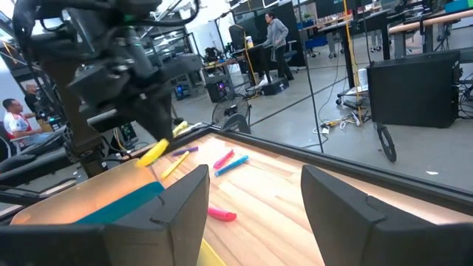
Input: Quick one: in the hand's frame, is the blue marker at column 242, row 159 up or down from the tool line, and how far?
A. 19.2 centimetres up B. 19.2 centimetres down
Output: B.
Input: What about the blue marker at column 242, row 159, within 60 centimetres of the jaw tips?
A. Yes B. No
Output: A.
